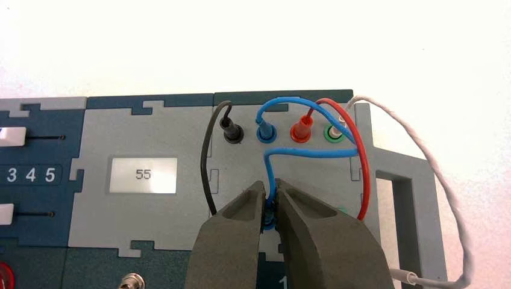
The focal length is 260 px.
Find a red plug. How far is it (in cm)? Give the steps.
Position in the image: (300, 129)
Opposite edges: (292, 125), (310, 132)
Apparent span = √((310 - 292)² + (132 - 125)²) = 19 px
Physical span ≈ 1.3 cm
Depth = focal length · physical span / apparent span = 260 · 1.3 / 19 = 17.8 cm
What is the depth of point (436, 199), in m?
0.161
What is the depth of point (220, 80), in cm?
28.3
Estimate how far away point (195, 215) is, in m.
0.173
